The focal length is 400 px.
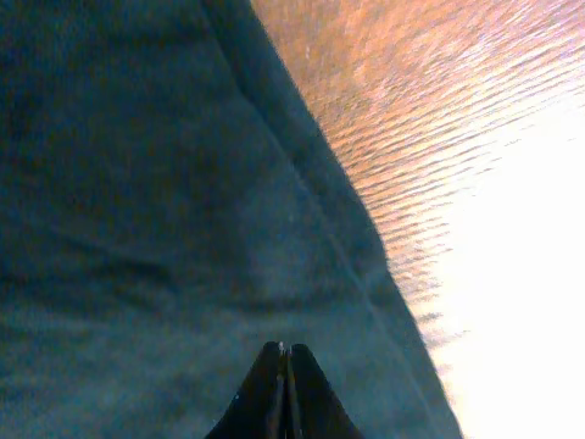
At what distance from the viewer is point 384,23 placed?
0.09 metres

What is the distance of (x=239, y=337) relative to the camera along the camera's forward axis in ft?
0.42

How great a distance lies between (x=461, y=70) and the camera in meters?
0.09

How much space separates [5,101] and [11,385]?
109 millimetres

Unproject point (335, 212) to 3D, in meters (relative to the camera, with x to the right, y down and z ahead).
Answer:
(0.012, -0.002, 0.108)

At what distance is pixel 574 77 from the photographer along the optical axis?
3.52 inches

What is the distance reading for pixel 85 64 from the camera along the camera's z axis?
3.97 inches

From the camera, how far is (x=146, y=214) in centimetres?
11.5

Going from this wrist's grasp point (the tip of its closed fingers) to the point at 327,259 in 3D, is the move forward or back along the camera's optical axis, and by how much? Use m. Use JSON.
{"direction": "forward", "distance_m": 0.018}

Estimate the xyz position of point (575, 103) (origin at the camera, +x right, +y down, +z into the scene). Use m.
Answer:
(0.065, -0.027, 0.091)

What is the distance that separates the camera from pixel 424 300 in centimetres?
11.4

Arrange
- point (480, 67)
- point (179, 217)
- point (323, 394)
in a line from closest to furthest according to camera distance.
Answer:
1. point (323, 394)
2. point (480, 67)
3. point (179, 217)

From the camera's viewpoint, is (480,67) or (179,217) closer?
(480,67)

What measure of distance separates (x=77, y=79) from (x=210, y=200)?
0.05m

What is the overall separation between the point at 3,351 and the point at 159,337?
65 mm

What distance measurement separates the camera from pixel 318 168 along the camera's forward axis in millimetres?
104

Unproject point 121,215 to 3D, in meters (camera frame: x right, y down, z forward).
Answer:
(-0.051, -0.001, 0.116)

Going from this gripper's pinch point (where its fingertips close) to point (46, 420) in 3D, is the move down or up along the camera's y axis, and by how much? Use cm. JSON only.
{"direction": "down", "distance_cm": 4.5}

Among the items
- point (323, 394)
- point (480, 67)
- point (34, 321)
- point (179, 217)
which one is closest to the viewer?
point (323, 394)

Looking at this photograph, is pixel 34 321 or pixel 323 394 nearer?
pixel 323 394

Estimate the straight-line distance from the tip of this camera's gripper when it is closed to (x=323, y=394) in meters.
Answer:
0.03

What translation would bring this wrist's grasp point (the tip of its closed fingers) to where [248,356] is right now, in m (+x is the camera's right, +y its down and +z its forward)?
(-0.012, 0.010, 0.034)

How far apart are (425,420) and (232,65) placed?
12.3 centimetres

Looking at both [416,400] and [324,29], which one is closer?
[324,29]

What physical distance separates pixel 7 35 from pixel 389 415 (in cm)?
15.8

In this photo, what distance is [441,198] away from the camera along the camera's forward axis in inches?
4.04

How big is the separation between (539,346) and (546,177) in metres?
0.05
